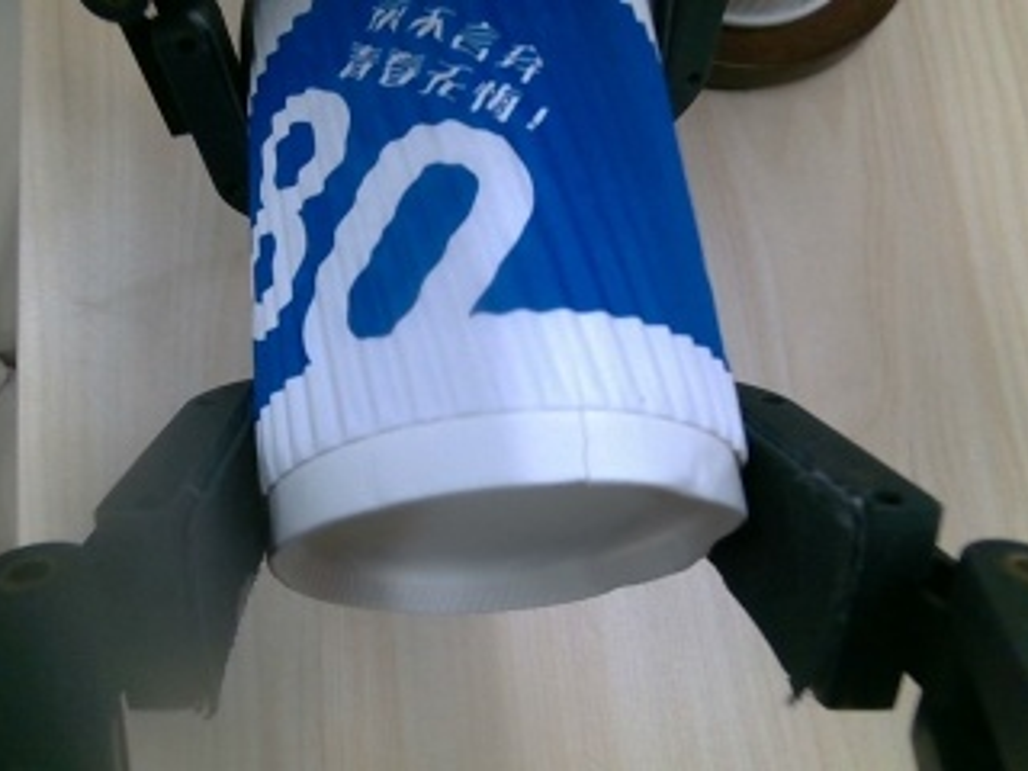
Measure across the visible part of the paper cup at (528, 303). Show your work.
Actual size ~ 4.8 cm
Edges: (254, 308), (710, 300)
Size in the image = sqrt((710 - 254)**2 + (308 - 300)**2) = 456 px
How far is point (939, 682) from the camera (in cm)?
6.5
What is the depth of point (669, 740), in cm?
19.0
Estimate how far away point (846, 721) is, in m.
0.189
